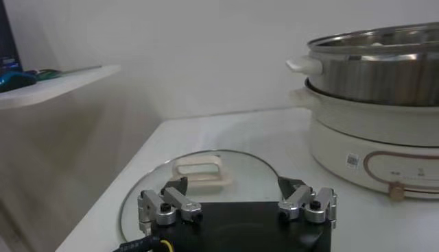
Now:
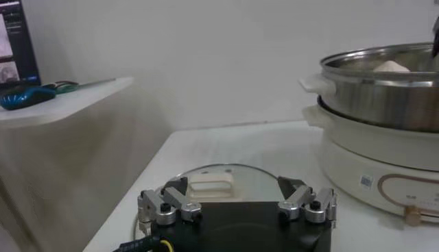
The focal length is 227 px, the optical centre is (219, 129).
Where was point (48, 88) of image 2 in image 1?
[28, 73]
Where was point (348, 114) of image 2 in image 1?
[335, 92]
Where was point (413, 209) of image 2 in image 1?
[397, 185]
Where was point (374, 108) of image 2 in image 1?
[359, 85]
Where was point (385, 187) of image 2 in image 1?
[370, 165]
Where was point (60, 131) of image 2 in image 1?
[45, 123]
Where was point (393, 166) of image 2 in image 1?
[378, 143]
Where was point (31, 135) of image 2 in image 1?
[15, 127]
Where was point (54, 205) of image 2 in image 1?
[42, 199]
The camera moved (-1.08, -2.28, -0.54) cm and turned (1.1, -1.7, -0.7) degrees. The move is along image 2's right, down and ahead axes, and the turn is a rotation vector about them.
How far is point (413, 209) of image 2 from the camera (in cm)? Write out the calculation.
Same point in image 1: (397, 185)
Lens distortion: small
With the camera's turn undone = (397, 185) rotated by (-1.1, 1.7, 0.7) degrees = (408, 193)
Disparity in y = 193 - 209 = -16 px
Pixels from centre = 193 - 129 = 64 px
Depth = (focal length * move down - pixels from centre * move ahead) / disparity = (227 * (-2.28) - 64 * (-0.54)) / (-16) = (-517.56 - (-34.56)) / (-16) = -483 / (-16) = 30.2 cm
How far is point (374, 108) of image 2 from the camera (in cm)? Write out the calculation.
Same point in image 1: (359, 85)
Lens distortion: small
With the camera's turn undone = (359, 85) rotated by (-1.1, 1.7, 0.7) degrees = (368, 90)
Disparity in y = 90 - 108 = -18 px
Pixels from centre = 90 - 129 = -39 px
Depth = (focal length * move down - pixels from centre * move ahead) / disparity = (227 * (-2.28) - (-39) * (-0.54)) / (-18) = (-517.56 - 21.06) / (-18) = -538.62 / (-18) = 29.9 cm
